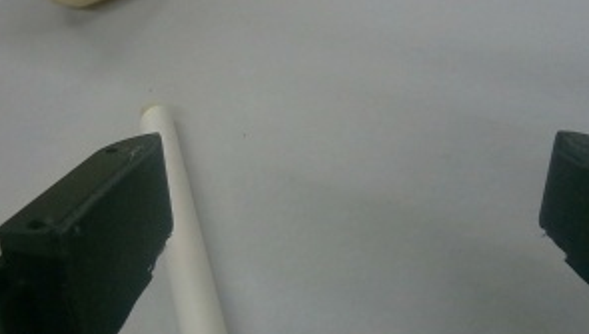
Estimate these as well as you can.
dist the white stick near x=192, y=285 to the spot at pixel x=152, y=217, in m?
0.057 m
Estimate how far from the lens the white stick near x=192, y=285 is. (Unit: m)
0.140 m
Check: the spot at pixel x=62, y=285 nearer than 0.2 m to camera? Yes or no?
Yes
